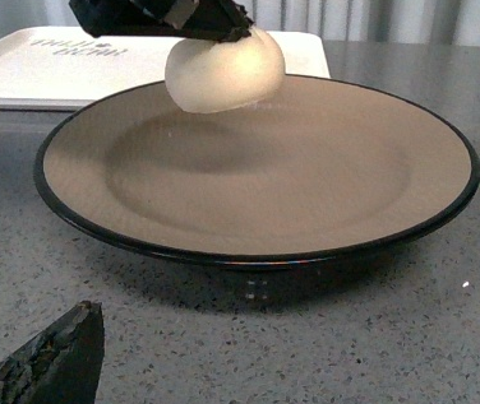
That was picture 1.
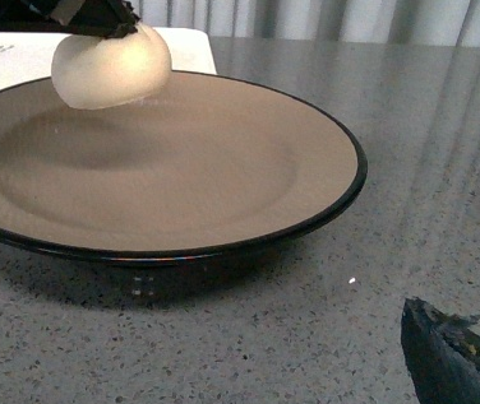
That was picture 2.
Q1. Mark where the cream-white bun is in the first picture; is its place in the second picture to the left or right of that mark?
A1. left

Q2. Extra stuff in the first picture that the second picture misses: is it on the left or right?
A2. left

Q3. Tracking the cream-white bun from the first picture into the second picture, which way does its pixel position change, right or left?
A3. left

